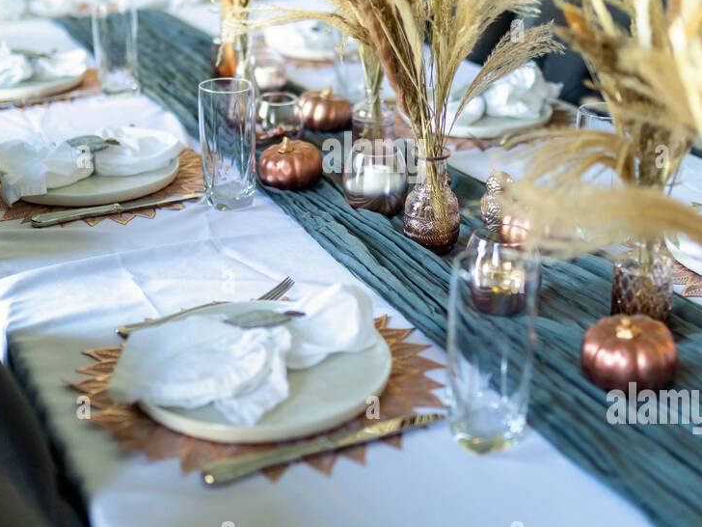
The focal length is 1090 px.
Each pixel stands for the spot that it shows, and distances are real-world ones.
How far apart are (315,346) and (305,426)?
128mm

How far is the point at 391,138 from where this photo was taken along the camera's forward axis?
153 cm

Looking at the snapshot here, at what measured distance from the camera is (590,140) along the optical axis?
3.43 ft

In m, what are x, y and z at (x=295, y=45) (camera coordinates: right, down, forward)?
(-0.12, -0.47, 2.34)

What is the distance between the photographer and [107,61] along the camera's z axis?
2055 millimetres

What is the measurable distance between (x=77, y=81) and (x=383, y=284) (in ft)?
3.45

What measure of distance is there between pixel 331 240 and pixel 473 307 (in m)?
0.50

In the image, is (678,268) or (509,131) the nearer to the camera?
(678,268)

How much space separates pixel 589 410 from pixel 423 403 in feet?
0.53

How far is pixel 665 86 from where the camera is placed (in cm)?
86

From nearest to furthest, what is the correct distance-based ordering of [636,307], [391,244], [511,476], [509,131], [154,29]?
[511,476], [636,307], [391,244], [509,131], [154,29]

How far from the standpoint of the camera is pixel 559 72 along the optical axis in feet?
7.94

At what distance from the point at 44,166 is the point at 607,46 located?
0.87 metres

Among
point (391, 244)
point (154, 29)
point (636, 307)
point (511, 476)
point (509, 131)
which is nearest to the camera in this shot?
point (511, 476)

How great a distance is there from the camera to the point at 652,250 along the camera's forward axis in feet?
3.92

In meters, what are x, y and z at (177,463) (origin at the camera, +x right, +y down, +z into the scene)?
(-0.16, 0.18, 1.00)

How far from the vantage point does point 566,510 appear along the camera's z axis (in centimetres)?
94

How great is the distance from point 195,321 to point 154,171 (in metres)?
0.56

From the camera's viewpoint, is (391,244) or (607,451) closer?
(607,451)

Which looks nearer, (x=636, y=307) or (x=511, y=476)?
(x=511, y=476)

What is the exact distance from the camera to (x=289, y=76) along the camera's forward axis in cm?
223

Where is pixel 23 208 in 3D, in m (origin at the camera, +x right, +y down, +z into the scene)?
(-0.47, -0.08, 1.57)

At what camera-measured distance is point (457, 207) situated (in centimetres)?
143
